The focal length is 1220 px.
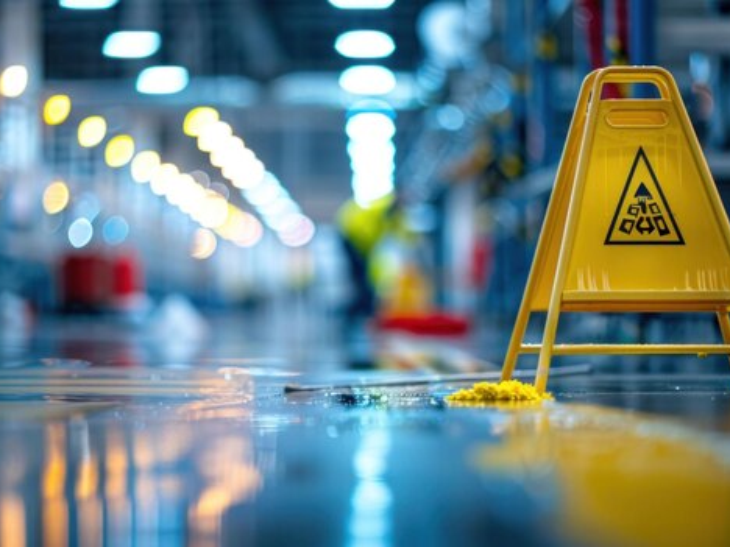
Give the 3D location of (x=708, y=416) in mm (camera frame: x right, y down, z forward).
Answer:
(756, 316, 2673)

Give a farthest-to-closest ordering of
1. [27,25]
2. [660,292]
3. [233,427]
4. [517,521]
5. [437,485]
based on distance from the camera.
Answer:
[27,25]
[660,292]
[233,427]
[437,485]
[517,521]

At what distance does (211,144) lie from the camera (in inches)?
961

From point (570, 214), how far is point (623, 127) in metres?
0.37

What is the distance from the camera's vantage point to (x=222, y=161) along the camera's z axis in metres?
30.3

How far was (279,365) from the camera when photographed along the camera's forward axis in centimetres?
536

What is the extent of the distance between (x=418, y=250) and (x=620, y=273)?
2463cm

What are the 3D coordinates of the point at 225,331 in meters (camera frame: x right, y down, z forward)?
(-1.48, 0.61, 12.90)

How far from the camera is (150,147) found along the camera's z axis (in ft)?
100

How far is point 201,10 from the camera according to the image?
24.7 m

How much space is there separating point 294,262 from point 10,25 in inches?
1348

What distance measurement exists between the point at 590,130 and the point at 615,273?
1.33 ft

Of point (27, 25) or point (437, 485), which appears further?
point (27, 25)

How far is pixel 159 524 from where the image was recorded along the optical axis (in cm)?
138

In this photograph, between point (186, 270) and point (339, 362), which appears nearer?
point (339, 362)

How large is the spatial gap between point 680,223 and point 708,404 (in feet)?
2.05

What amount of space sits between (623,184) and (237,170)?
2929cm

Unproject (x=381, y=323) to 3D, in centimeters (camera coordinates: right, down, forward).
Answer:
(19, 59, 1424)

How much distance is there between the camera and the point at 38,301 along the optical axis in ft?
62.7

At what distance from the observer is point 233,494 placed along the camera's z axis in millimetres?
1575

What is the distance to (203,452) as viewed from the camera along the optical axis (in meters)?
2.01

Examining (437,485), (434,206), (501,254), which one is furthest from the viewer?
(434,206)

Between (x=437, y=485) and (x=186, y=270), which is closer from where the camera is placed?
(x=437, y=485)
